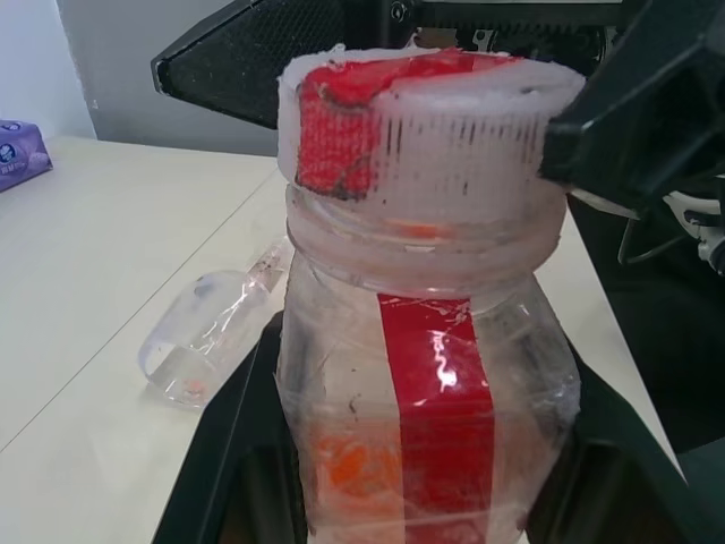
(1) Tell me the distance from the camera to the red label strip at (436, 418).
A. 5.6 centimeters
B. 11.2 centimeters
C. 22.6 centimeters
Solution: A
(2) Tell me the distance from the camera to point (270, 390).
A. 14.0 centimeters
B. 6.5 centimeters
C. 3.0 centimeters
Solution: B
(3) Tell me the distance from the camera to point (515, 32).
A. 14.2 centimeters
B. 9.5 centimeters
C. 6.3 centimeters
Solution: B
(4) Tell me the distance from the camera to point (274, 334).
A. 2.8 centimeters
B. 4.6 centimeters
C. 7.5 centimeters
D. 1.7 centimeters
Solution: C
(5) Tell me the distance from the camera to point (220, 331).
A. 22.4 centimeters
B. 31.9 centimeters
C. 15.8 centimeters
D. 45.2 centimeters
Solution: B
(6) Tell me the distance from the camera to point (152, 336).
A. 19.3 centimeters
B. 28.9 centimeters
Solution: B
(7) If I'm looking through this camera, how far away is point (189, 325)?
A. 19.3 centimeters
B. 30.8 centimeters
Solution: B
